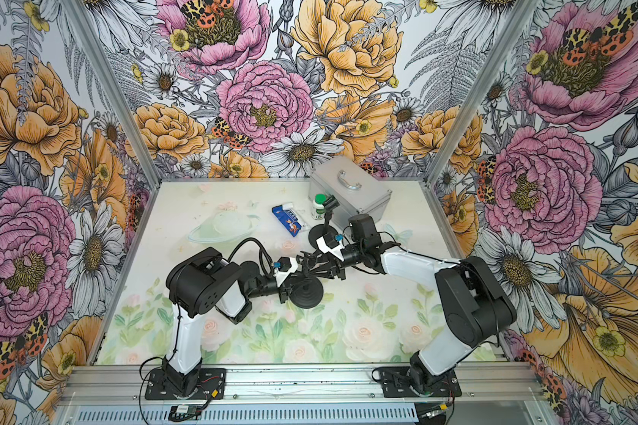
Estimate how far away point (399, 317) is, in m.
0.868
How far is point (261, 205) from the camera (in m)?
1.145
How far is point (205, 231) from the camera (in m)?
1.080
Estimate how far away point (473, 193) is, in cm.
100.3
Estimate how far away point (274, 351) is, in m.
0.809
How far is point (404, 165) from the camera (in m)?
1.230
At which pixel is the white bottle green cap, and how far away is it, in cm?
(317, 212), 107.2 cm
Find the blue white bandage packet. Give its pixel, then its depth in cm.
(285, 212), 107.9 cm
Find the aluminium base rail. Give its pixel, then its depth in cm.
(342, 384), 76.8 cm
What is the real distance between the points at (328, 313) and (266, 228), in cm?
37.3
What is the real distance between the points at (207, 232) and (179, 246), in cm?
10.8
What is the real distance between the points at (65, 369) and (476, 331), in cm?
95.3
